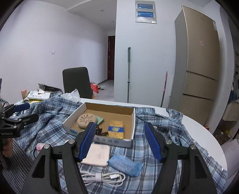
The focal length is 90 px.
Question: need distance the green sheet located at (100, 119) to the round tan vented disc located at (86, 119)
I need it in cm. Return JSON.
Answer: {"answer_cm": 5.5}

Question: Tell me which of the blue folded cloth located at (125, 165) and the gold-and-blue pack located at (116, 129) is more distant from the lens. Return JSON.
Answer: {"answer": "gold-and-blue pack"}

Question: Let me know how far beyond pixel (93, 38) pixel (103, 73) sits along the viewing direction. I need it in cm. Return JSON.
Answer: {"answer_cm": 132.4}

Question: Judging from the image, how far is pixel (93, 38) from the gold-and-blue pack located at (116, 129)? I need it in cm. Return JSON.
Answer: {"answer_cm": 325.2}

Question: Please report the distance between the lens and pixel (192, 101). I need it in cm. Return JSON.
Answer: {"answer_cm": 79.9}

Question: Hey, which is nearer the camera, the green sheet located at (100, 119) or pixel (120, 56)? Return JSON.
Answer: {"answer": "green sheet located at (100, 119)"}

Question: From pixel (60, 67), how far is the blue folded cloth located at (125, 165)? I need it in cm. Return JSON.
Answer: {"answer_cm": 215.0}

